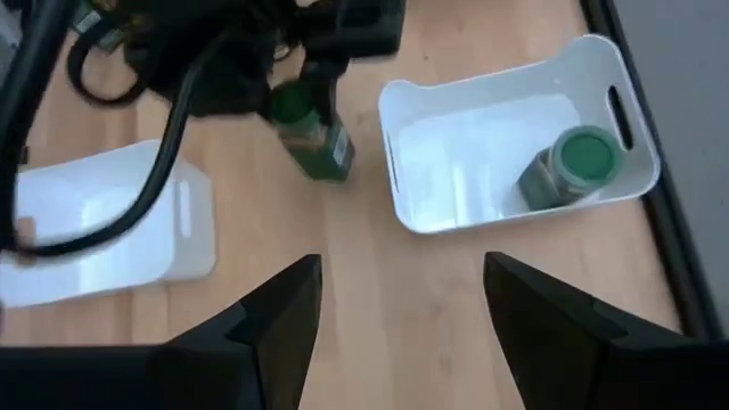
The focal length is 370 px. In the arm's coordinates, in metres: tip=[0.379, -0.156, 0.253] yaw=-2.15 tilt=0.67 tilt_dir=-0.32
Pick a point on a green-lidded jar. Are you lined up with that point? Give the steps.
Green-lidded jar: at (310, 129)
Going straight down, the gripper lands at: (432, 300)
Gap right in the image ≈ -0.082 m
Gap up in the image ≈ 0.122 m
Image right, in the arm's axes = (cos(yaw), sin(yaw)) = (cos(-2.15), sin(-2.15)) = (-0.547, -0.837)
Image up, in the arm's axes = (-sin(yaw), cos(yaw)) = (0.837, -0.547)
Move = gap right × image right + gap up × image up = -0.082 × (-0.547, -0.837) + 0.122 × (0.837, -0.547) = (0.147, 0.002) m
New position = tip + move = (0.379, -0.156) + (0.147, 0.002) = (0.526, -0.154) m
Distance to move = √(0.147² + 0.002²) = 0.147 m
Lined up (within 0.02 m)? 0.147 ≥ 0.02, so no
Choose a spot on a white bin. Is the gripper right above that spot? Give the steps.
White bin: at (514, 136)
Going straight down, the gripper lands at: (432, 300)
Gap right in the image ≈ 0.088 m
Gap up in the image ≈ 0.158 m
Image right, in the arm's axes = (cos(yaw), sin(yaw)) = (cos(-2.15), sin(-2.15)) = (-0.547, -0.837)
Image up, in the arm's axes = (-sin(yaw), cos(yaw)) = (0.837, -0.547)
Move = gap right × image right + gap up × image up = 0.088 × (-0.547, -0.837) + 0.158 × (0.837, -0.547) = (0.084, -0.160) m
New position = tip + move = (0.379, -0.156) + (0.084, -0.160) = (0.463, -0.316) m
Distance to move = √(0.084² + (-0.160)²) = 0.181 m
Lined up (within 0.02 m)? 0.181 ≥ 0.02, so no
